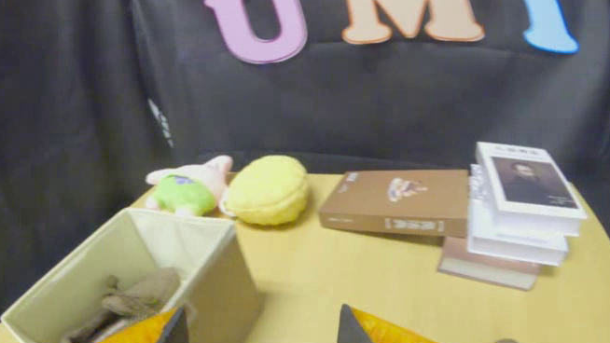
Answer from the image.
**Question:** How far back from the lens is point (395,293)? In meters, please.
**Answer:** approx. 0.41 m

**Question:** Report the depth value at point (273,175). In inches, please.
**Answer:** approx. 23 in

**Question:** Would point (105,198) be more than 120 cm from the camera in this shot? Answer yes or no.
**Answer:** no

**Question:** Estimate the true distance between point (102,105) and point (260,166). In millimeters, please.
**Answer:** approx. 608 mm

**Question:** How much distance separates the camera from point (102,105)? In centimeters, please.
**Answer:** approx. 79 cm

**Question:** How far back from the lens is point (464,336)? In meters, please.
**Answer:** approx. 0.31 m

